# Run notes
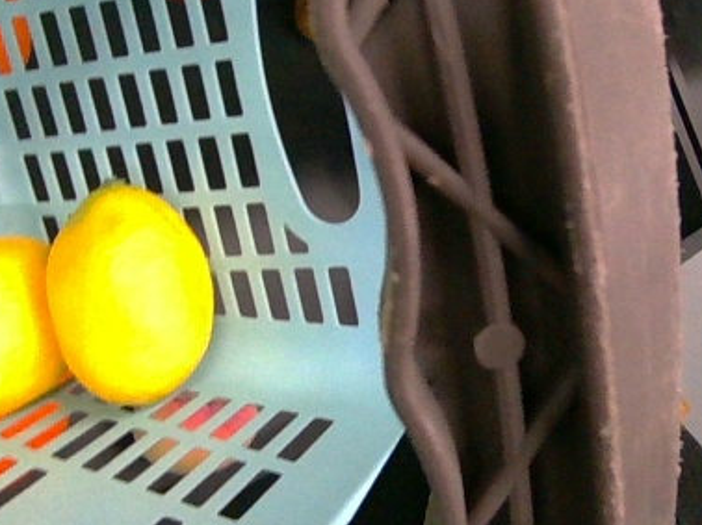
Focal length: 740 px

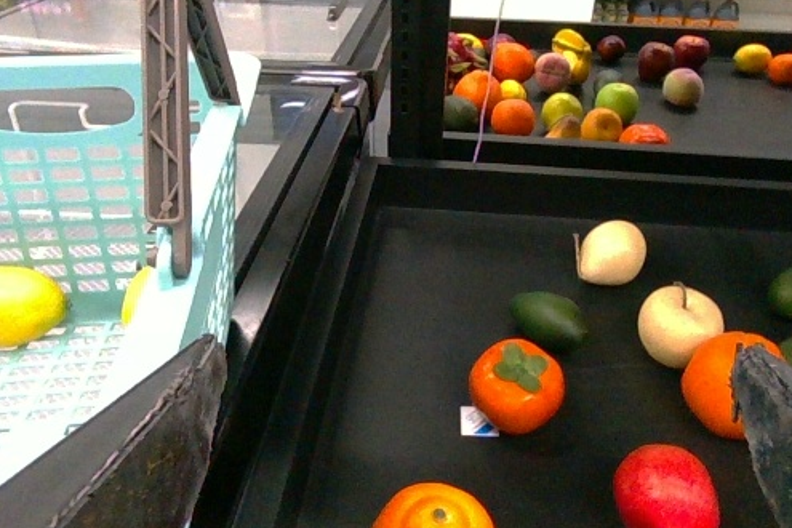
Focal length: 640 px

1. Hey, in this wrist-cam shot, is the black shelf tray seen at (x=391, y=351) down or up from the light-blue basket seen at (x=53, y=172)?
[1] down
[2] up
[1] down
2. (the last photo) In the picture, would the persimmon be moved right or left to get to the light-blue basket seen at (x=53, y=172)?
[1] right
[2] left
[2] left
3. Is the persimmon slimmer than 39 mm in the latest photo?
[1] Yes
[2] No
[2] No
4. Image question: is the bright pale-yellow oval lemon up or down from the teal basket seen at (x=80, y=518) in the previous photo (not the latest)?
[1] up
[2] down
[1] up
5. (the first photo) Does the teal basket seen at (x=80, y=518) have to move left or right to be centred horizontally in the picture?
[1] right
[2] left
[1] right
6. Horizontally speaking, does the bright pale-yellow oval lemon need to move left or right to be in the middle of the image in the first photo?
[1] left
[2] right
[2] right
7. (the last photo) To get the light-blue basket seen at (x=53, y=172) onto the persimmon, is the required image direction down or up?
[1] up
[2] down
[2] down
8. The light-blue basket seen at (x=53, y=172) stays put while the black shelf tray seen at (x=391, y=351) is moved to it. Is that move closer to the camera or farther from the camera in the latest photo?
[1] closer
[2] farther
[1] closer
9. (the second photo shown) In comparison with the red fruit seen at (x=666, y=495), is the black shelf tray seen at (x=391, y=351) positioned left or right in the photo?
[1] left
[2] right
[1] left
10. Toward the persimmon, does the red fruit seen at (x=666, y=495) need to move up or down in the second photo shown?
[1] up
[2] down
[1] up
